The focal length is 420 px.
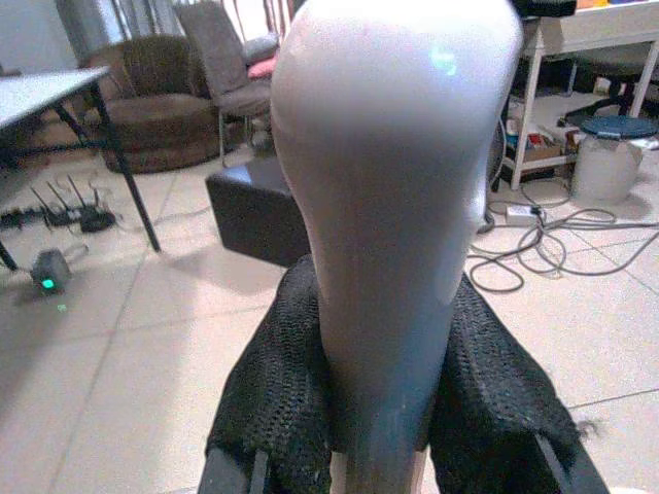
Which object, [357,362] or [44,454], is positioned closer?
[357,362]

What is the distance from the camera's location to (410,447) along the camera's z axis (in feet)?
0.235

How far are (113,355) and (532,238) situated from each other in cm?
131.5

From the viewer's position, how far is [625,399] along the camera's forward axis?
2.934ft

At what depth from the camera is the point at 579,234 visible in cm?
138.3

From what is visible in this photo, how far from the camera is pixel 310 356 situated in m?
0.063

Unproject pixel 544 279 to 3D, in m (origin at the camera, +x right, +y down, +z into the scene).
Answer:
(0.607, 0.089, 1.217)

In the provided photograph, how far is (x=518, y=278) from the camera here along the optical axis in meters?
1.231

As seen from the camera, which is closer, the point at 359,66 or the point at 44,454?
the point at 359,66

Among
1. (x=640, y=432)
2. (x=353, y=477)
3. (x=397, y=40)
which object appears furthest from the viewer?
(x=640, y=432)

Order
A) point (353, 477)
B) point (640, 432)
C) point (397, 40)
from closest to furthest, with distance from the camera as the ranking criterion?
1. point (397, 40)
2. point (353, 477)
3. point (640, 432)

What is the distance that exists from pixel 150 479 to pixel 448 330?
0.973m

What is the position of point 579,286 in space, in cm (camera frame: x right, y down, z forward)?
(68.7, 10.6, 117.9)

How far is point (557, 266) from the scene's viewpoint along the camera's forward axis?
4.132ft

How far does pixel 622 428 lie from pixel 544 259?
555mm

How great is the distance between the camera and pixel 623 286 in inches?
45.74

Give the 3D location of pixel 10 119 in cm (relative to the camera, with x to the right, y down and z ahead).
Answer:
(-63.4, -25.3, 81.2)

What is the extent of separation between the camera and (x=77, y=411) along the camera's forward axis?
97.9 centimetres

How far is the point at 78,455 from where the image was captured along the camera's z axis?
88.8 centimetres

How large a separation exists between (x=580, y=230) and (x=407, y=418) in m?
1.563

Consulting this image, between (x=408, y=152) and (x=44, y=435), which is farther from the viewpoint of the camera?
(x=44, y=435)

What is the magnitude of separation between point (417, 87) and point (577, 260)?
1.414 metres

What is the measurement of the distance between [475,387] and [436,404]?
0.010m
